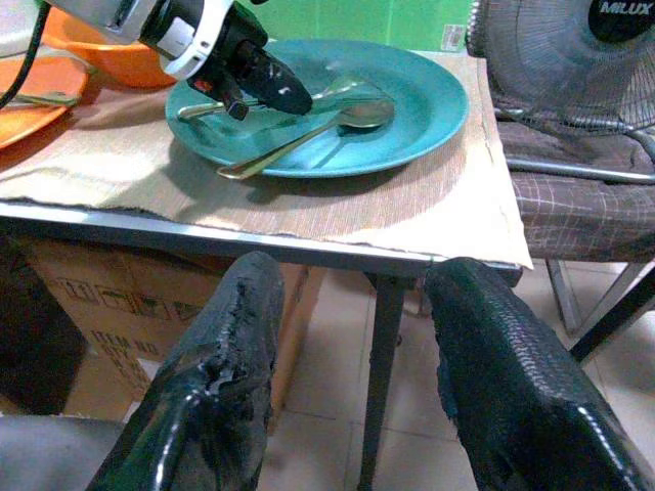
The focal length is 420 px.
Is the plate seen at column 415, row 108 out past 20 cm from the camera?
yes
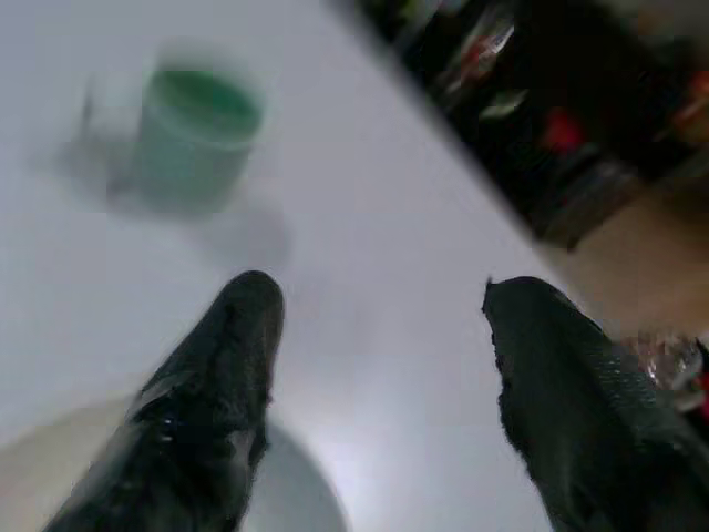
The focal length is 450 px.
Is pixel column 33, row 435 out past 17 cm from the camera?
yes
